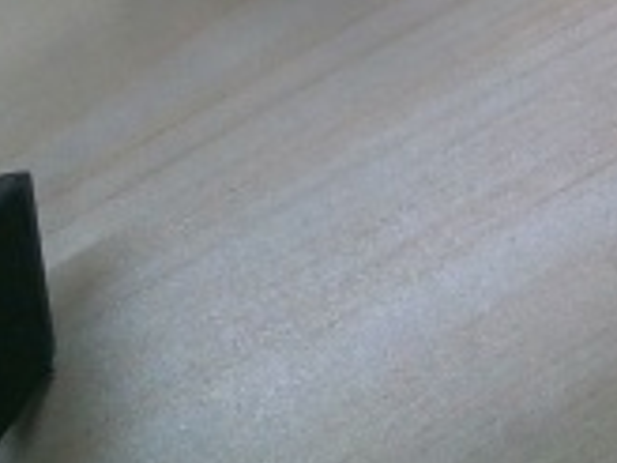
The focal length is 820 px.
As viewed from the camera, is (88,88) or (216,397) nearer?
(216,397)

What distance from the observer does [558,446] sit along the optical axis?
0.12 m

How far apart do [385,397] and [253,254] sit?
0.104 ft

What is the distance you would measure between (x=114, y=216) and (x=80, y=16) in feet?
0.14

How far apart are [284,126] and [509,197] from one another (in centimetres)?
4.2

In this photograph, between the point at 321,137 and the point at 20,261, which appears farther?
the point at 321,137

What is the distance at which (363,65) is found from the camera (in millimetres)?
151

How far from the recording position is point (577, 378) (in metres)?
0.13

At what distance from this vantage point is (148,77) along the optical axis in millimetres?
152

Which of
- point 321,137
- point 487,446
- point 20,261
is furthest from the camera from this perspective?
point 321,137

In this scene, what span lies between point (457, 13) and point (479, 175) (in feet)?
0.12

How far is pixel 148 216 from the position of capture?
142mm

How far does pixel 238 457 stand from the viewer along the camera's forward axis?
4.97 inches

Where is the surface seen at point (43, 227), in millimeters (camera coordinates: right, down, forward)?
(-44, -1, 141)

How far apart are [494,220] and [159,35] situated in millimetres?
72

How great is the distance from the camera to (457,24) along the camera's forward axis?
0.15 meters

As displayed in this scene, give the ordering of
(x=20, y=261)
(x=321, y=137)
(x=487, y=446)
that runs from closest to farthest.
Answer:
(x=20, y=261) → (x=487, y=446) → (x=321, y=137)

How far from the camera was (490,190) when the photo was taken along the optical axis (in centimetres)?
14.0

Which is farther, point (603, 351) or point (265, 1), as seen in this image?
point (265, 1)

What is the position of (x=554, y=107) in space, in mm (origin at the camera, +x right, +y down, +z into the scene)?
(45, -23, 146)

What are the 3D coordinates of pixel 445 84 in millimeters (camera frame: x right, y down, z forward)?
(26, -27, 148)

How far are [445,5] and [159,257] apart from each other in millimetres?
72

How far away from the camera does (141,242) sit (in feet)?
0.46
